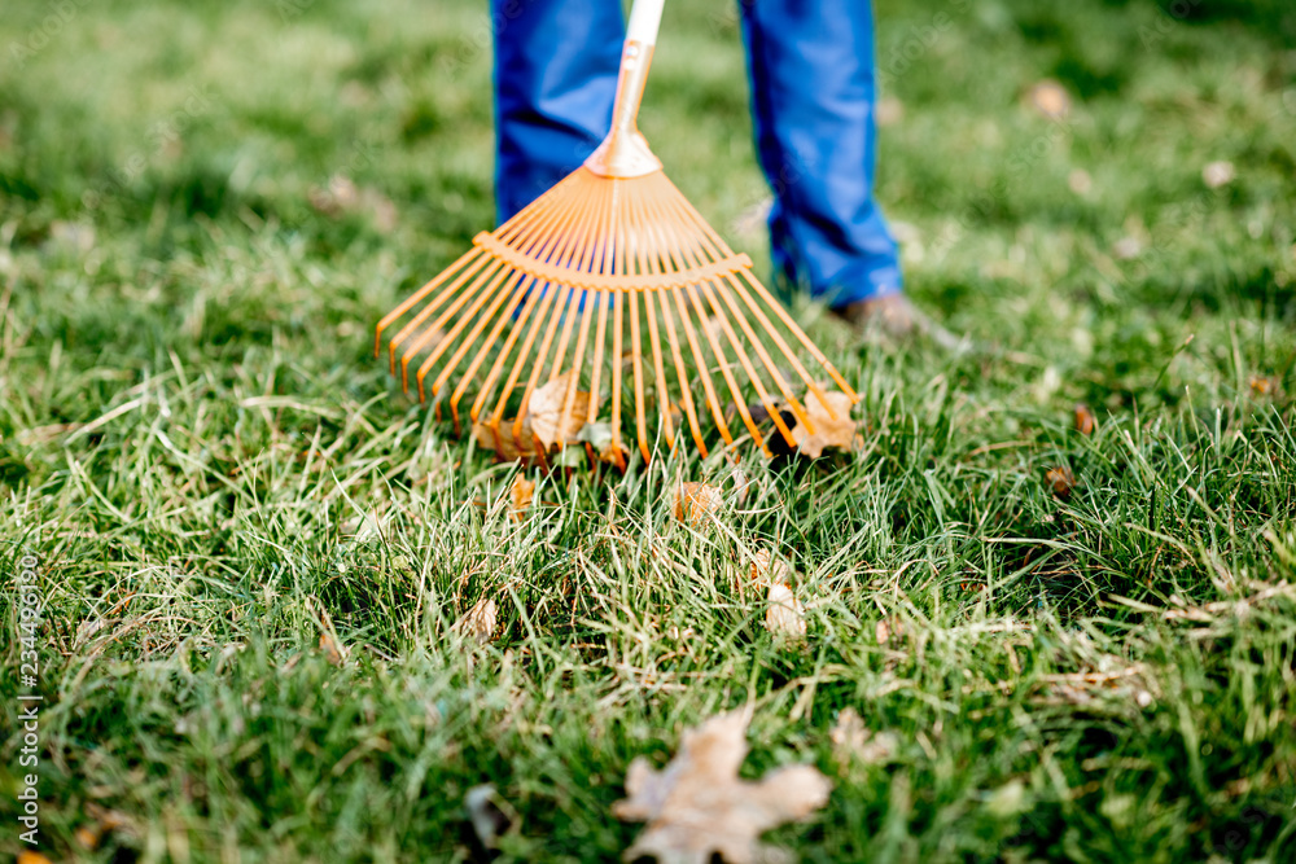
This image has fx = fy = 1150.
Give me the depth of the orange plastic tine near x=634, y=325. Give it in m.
It's 1.014 m away.
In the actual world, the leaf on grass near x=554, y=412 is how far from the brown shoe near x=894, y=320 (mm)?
They're about 451 mm apart.
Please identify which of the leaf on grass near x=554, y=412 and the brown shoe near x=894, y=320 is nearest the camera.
Pretty sure it's the leaf on grass.
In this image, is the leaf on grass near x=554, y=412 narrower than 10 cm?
yes
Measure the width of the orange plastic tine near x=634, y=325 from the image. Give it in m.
Looks like 0.007 m.
